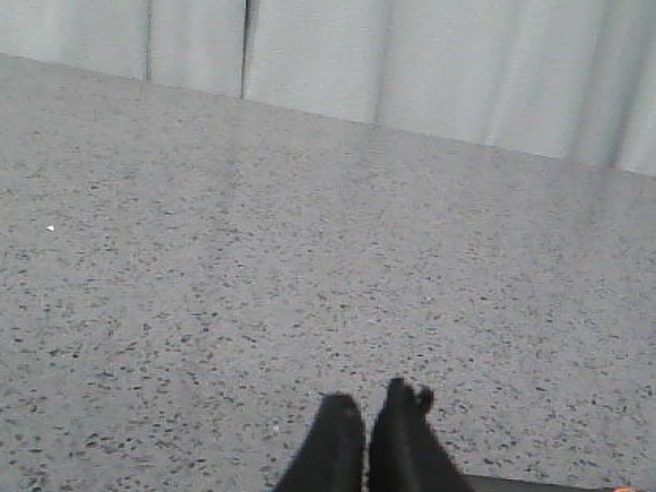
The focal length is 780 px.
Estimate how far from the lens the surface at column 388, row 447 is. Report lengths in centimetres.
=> About 10 centimetres.
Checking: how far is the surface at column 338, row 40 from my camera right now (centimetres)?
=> About 57 centimetres.
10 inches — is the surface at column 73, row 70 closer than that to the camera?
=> No.
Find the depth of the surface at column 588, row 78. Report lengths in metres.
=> About 0.58 metres.
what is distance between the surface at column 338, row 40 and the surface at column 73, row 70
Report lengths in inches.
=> About 8 inches.
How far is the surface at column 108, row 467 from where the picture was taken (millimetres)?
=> About 227 millimetres.
